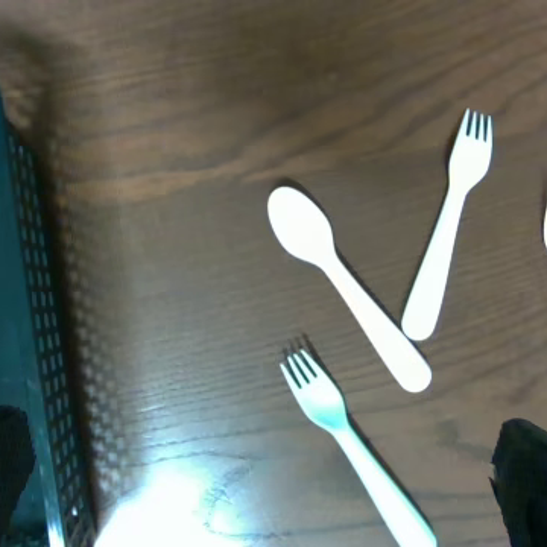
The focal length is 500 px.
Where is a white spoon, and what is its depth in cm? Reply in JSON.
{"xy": [298, 221], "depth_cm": 31.7}
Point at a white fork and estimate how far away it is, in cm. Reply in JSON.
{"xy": [470, 157], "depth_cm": 32.5}
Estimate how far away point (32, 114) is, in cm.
32.1
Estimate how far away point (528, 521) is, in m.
0.08
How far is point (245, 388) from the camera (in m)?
0.32
